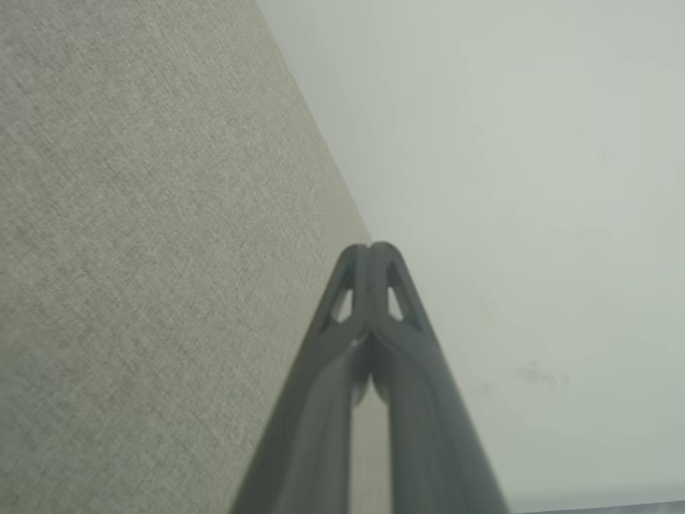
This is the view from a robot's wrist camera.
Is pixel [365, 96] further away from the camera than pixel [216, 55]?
yes

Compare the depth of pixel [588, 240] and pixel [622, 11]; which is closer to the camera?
pixel [622, 11]

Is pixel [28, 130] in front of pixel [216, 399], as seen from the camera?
yes

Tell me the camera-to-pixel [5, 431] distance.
14.9 cm

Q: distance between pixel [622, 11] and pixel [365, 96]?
32.4 cm

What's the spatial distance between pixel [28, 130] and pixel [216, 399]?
12.8 cm

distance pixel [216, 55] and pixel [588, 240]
61.5 cm

